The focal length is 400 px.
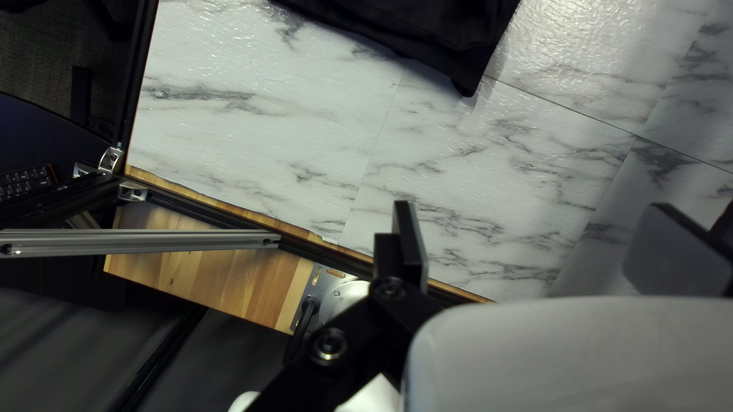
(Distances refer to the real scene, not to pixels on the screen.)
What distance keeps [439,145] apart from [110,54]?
132.8 cm

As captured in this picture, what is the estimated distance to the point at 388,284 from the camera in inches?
4.20

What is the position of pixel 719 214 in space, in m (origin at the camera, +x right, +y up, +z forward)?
(0.485, -0.008, 0.535)

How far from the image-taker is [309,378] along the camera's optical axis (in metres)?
0.09

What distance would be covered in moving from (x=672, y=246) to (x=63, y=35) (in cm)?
173.3

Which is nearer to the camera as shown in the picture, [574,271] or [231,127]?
[231,127]

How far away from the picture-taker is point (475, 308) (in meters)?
0.08

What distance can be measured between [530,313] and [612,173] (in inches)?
21.48

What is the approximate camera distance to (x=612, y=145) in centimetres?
51.5

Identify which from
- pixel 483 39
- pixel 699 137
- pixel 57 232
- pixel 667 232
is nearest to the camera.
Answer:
pixel 667 232

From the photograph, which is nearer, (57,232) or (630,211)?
(57,232)

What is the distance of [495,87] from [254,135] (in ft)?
1.03

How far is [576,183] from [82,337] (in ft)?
3.35

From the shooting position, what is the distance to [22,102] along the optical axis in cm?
72.3

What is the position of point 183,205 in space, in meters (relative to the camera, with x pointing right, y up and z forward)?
(-0.235, 0.003, 0.549)

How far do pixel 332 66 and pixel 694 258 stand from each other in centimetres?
44.5

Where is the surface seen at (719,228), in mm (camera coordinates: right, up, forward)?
(489, -27, 539)

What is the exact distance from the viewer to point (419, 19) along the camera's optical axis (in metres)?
0.47

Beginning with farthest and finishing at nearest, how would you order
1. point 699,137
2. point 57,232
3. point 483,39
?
point 699,137 → point 483,39 → point 57,232

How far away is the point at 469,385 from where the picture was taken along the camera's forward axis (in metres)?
0.07

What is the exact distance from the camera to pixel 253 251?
23.02 inches

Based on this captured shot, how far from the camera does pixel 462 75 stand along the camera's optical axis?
1.590 ft
